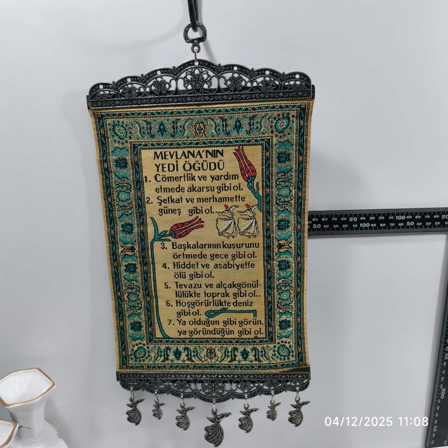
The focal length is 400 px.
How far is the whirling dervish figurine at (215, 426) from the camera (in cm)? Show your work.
Edge pixels: (216, 403), (205, 439)
True size ≈ 3.7 cm
Size in the image = √((216 - 205)² + (439 - 403)²) = 38 px
Distance from the camera = focal length · true size / size in the image = 400 · 3.7 / 38 = 38.9 cm
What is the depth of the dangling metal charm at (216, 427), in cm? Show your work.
Edge pixels: (215, 402), (204, 438)
True size ≈ 3.7 cm
Size in the image = √((215 - 204)² + (438 - 402)²) = 38 px
Distance from the camera = focal length · true size / size in the image = 400 · 3.7 / 38 = 38.9 cm
